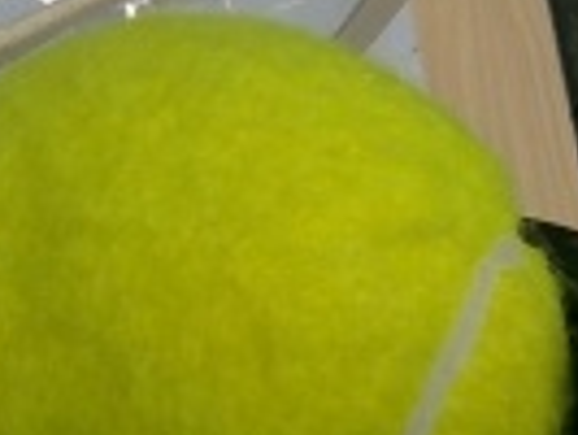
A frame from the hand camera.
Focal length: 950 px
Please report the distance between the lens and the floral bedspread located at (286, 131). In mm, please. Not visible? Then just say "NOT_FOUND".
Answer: NOT_FOUND
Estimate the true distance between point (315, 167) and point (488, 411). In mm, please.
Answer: 22
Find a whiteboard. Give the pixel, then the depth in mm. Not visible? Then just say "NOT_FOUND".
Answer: NOT_FOUND
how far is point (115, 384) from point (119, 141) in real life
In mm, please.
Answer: 19
